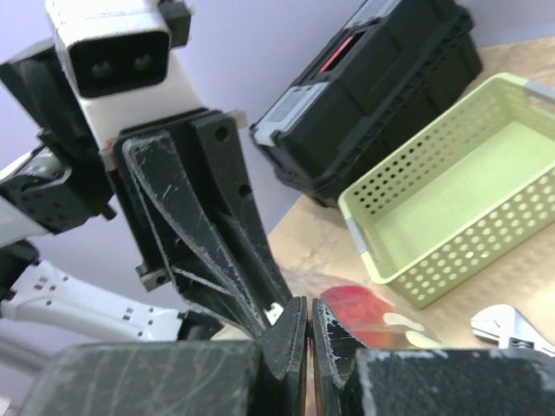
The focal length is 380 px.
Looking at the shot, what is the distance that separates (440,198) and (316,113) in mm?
223

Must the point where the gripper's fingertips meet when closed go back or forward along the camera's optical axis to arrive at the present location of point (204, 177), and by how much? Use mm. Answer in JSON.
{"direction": "forward", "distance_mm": 52}

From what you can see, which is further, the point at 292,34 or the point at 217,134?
the point at 292,34

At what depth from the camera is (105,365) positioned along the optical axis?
0.111 feet

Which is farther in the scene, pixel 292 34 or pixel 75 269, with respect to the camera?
pixel 292 34

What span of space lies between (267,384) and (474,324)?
40.7 centimetres

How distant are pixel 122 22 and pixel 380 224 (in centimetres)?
50.3

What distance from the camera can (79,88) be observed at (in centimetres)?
17.4

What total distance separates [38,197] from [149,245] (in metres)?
0.126

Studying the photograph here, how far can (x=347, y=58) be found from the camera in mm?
576

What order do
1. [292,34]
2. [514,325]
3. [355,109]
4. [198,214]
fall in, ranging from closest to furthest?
1. [198,214]
2. [514,325]
3. [355,109]
4. [292,34]

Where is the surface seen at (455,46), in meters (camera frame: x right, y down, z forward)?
(0.303, -0.275, 0.611)

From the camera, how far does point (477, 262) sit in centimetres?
40.9

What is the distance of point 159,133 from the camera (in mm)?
187

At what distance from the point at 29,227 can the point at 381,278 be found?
0.342 meters

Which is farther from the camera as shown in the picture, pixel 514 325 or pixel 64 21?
pixel 514 325

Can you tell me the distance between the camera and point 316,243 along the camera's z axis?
69.9 cm

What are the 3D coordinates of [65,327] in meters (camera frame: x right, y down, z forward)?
(-0.257, 0.146, 0.482)

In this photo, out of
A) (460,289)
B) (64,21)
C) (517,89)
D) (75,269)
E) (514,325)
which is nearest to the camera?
(64,21)

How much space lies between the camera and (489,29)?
690 mm

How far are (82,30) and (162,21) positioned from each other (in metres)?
0.031

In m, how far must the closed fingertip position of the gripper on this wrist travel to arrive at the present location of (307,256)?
0.552

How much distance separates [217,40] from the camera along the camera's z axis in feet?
2.420

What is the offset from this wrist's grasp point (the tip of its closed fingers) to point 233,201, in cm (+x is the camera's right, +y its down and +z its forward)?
(-3.5, -4.1, 5.1)

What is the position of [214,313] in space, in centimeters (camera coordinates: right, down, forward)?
(-3.5, 5.9, 21.4)

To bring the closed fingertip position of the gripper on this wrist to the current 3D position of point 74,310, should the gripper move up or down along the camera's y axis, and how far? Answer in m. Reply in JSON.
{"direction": "down", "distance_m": 0.086}

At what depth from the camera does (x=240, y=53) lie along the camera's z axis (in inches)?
29.84
